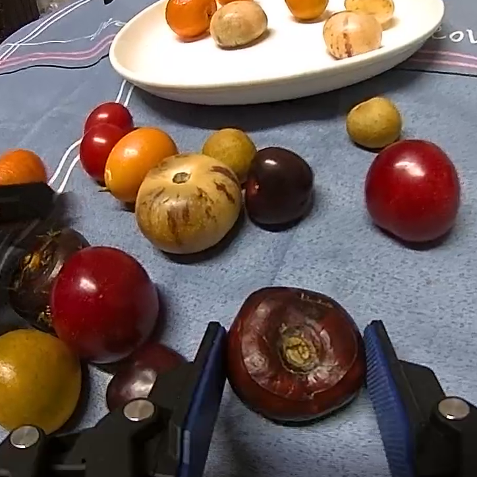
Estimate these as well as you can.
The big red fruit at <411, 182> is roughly 3.6cm across.
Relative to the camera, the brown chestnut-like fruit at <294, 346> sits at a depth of 11.0cm.
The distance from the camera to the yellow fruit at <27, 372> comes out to 10.3cm.
